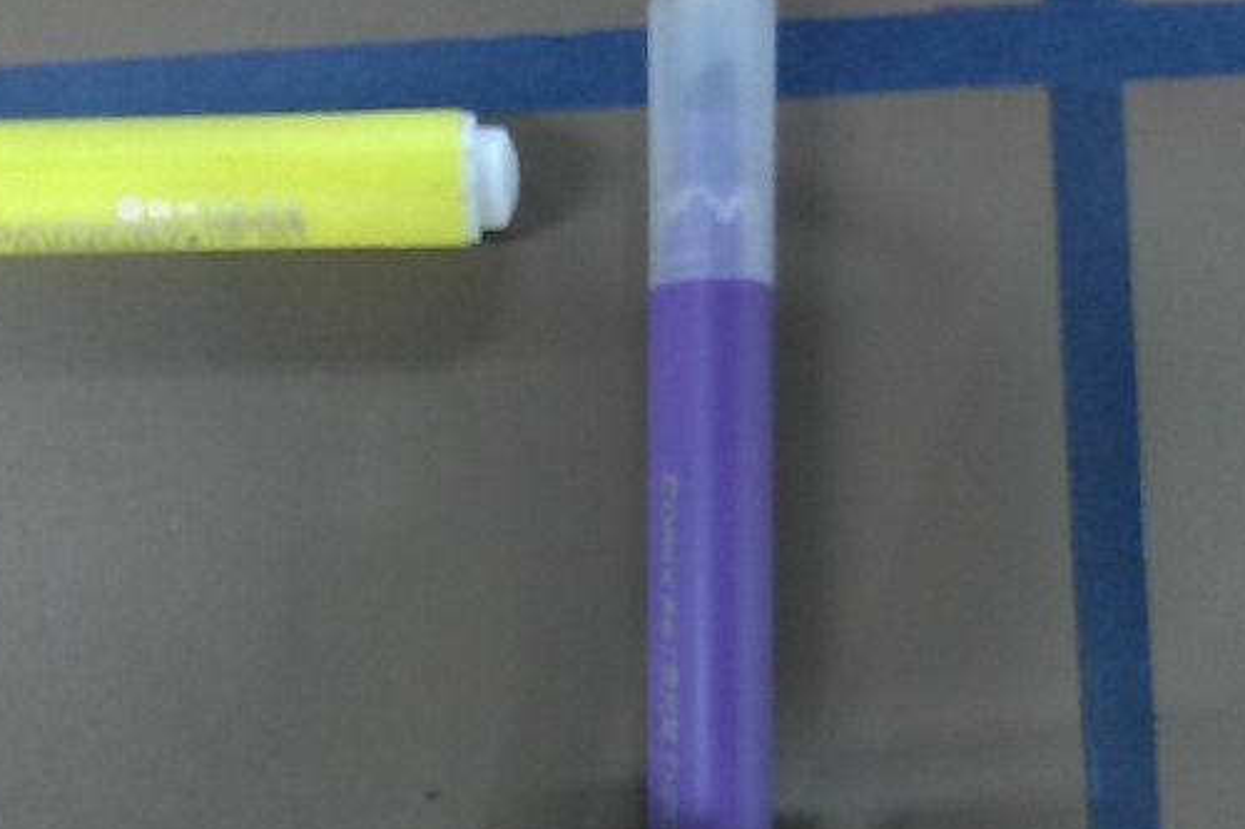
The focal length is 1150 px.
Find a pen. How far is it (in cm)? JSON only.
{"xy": [713, 21], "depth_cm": 13.7}
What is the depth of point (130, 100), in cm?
14.8
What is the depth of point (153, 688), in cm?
15.1
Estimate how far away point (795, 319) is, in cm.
15.2
